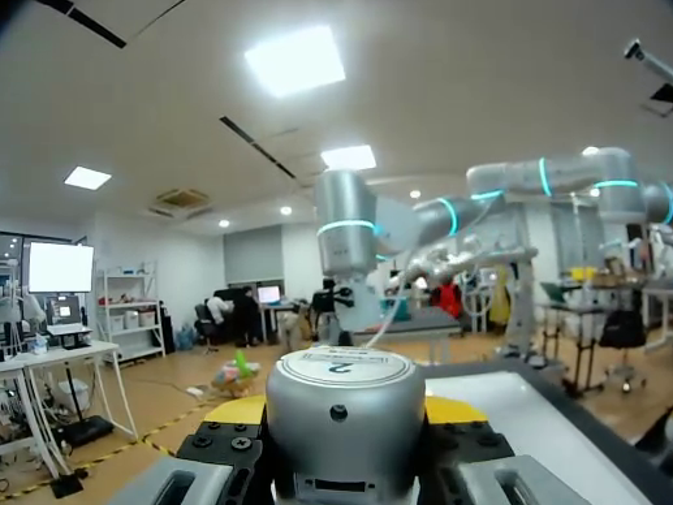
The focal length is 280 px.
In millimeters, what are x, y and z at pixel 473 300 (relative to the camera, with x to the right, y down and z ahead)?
(2563, 856, 4676)

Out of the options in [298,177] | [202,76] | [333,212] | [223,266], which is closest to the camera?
[333,212]

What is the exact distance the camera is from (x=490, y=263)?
1780 mm

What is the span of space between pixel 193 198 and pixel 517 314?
14.668 feet

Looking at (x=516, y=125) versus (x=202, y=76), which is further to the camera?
(x=516, y=125)

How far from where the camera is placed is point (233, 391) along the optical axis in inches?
92.29

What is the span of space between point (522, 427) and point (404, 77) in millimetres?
2380

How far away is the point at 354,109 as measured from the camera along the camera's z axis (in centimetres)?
237.6

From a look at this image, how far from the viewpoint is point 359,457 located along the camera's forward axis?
0.196ft

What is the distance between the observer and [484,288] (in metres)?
4.709

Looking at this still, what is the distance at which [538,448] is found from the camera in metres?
0.246

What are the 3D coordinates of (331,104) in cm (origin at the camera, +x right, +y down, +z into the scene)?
(-6.1, -136.2, 227.7)

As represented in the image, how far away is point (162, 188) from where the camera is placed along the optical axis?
10.837 ft

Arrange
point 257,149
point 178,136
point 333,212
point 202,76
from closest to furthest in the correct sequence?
point 333,212 → point 202,76 → point 178,136 → point 257,149

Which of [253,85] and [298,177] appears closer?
[253,85]

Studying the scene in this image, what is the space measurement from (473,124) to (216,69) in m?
2.541

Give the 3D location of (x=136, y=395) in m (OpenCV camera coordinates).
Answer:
(-2.217, 1.463, 2.104)

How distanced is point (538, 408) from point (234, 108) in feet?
8.894

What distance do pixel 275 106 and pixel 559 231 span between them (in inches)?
201.69

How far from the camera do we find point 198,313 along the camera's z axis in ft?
16.087

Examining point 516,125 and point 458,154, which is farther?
point 458,154

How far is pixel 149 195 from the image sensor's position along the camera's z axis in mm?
3419

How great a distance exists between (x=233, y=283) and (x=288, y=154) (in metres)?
3.294
